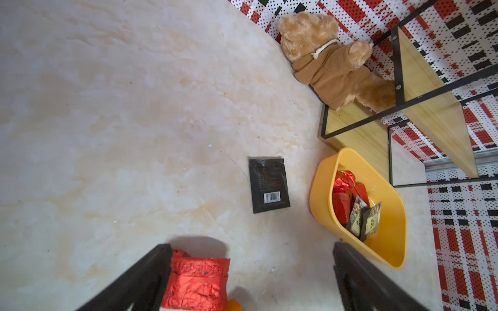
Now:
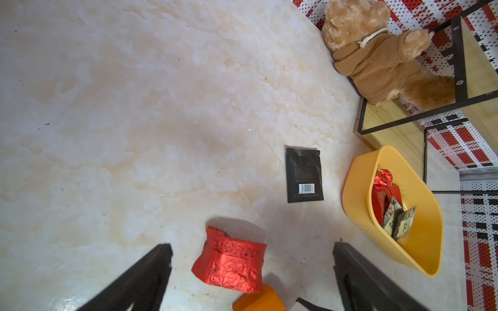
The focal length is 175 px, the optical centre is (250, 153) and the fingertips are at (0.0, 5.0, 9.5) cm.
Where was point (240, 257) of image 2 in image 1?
[199, 276]
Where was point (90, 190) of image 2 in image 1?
[31, 227]
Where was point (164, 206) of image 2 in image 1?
[118, 233]
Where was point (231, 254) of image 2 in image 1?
[189, 274]
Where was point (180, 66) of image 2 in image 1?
[132, 89]
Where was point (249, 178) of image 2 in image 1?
[211, 193]
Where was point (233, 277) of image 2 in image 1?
[193, 298]
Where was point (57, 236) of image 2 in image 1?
out of view
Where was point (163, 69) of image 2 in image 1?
[113, 93]
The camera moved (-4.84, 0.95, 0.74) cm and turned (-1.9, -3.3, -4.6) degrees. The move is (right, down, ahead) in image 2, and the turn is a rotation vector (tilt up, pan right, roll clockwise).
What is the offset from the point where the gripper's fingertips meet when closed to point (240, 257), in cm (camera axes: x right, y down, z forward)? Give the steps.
Match in image 1: (199, 276)
Lens distortion: small
Corrected for the turn = (199, 276) rotated by (1.9, 3.3, 4.6) degrees = (202, 262)
Disparity in x = 202 - 240 = -38 px
Pixels from centre = 202 - 250 = -48 px
Depth = (focal length * move right - pixels from centre * move ahead) / disparity = (175 * (-4.84) - (-48) * 0.74) / (-38) = (-847 - (-35.52)) / (-38) = -811.48 / (-38) = 21.4 cm
Right of the camera ~ -1.3 cm
Down from the camera ~ 11.9 cm
From the fingertips = (right, down, depth) - fingertips = (-1.3, 11.9, 21.4) - (0.0, 5.0, 9.5) = (-1.3, 6.9, 11.9) cm
Between the fingers? no
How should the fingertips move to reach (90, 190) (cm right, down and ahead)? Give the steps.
Match in image 1: (31, 227)
Lens distortion: small
Corrected for the turn = (31, 227) rotated by (1.9, 3.3, 4.6) degrees = (53, 200)
Disparity in x = 53 - 90 = -37 px
Pixels from centre = 53 - 250 = -197 px
Depth = (focal length * move right - pixels from centre * move ahead) / disparity = (175 * (-4.84) - (-197) * 0.74) / (-37) = (-847 - (-145.78)) / (-37) = -701.22 / (-37) = 19.0 cm
Right of the camera ~ -17.5 cm
Down from the camera ~ 3.7 cm
From the fingertips = (right, down, depth) - fingertips = (-17.5, 3.7, 19.0) - (0.0, 5.0, 9.5) = (-17.5, -1.3, 9.5) cm
Between the fingers? no
